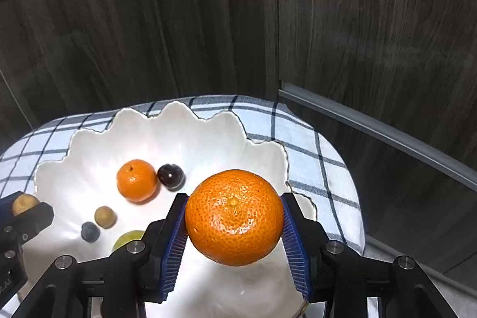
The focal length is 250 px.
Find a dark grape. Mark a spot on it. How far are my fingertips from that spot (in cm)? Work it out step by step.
Where the fingertips would meet: pixel (236, 200), depth ≈ 12.9 cm
Dark grape: pixel (170, 175), depth ≈ 25.0 cm
Ahead = object depth − fingertip depth = 25.0 − 12.9 = 12.1 cm
Right of the fingertips ≈ -6.7 cm
Down from the fingertips ≈ 0.9 cm
Straight-line distance = √(ahead² + right² + down²) = √(12.1² + (-6.7)² + 0.9²) = 13.9 cm
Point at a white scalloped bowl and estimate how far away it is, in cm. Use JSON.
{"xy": [220, 317], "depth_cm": 15.9}
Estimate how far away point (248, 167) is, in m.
0.230
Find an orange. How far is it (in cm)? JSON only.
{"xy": [234, 211], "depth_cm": 9.4}
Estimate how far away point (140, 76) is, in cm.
67.5
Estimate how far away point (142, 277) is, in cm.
6.5
